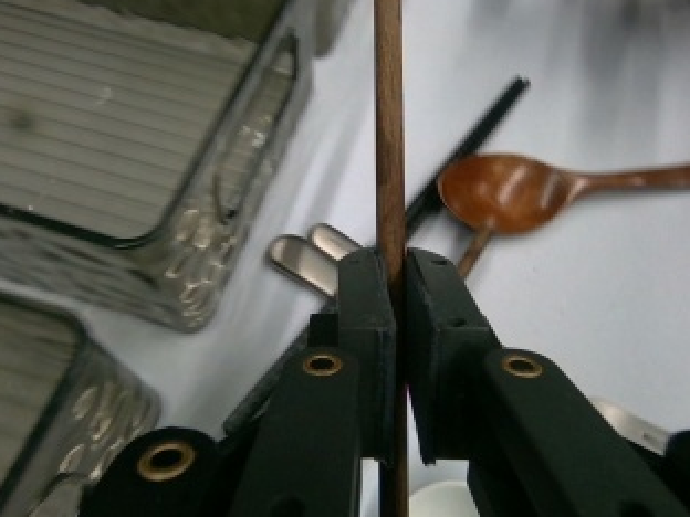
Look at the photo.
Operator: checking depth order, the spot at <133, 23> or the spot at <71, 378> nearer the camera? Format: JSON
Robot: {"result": "spot at <71, 378>"}
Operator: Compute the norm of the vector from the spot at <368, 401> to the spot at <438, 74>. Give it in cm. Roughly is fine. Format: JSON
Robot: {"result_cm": 24}
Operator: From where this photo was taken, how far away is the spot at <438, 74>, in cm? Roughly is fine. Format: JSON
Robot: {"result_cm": 27}
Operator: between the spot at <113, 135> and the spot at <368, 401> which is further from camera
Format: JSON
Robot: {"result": "spot at <113, 135>"}
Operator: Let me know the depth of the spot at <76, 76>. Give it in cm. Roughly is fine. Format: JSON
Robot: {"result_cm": 25}
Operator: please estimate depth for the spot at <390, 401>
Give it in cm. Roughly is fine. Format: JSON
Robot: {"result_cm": 8}
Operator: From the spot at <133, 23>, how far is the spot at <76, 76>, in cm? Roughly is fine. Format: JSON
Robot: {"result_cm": 4}
